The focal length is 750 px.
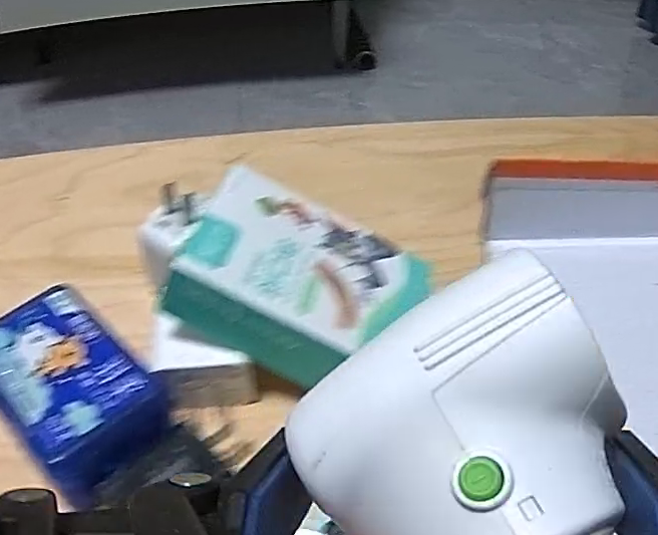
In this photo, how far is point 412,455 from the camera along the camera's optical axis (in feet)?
0.373

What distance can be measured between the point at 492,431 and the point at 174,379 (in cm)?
16.3

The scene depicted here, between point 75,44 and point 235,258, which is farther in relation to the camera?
point 75,44

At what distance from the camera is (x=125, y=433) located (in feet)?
0.780

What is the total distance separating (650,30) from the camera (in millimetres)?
1285

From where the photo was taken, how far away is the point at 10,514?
9.0 centimetres

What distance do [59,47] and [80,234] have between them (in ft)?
3.440

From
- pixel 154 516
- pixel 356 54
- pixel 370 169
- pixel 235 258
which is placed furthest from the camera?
pixel 356 54

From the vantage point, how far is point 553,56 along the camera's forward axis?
1207 mm

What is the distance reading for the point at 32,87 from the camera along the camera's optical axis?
1138mm

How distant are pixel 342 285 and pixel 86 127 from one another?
0.887 metres

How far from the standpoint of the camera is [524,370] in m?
0.114

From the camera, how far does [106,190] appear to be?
1.224 ft

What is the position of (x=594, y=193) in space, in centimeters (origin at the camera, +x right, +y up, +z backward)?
(11.9, 3.4, -31.7)

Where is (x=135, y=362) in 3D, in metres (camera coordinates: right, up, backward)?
(-0.068, -0.032, -0.249)

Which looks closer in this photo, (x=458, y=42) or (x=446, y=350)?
(x=446, y=350)

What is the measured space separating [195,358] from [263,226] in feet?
0.176

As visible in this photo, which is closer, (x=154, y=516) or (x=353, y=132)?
(x=154, y=516)

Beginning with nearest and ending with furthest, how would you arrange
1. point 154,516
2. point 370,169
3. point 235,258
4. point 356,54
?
1. point 154,516
2. point 235,258
3. point 370,169
4. point 356,54

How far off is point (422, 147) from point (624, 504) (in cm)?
31.2

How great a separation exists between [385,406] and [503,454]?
0.020 metres

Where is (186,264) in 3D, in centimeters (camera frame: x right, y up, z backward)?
(-4.8, 0.1, -24.1)

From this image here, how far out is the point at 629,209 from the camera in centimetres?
32.2
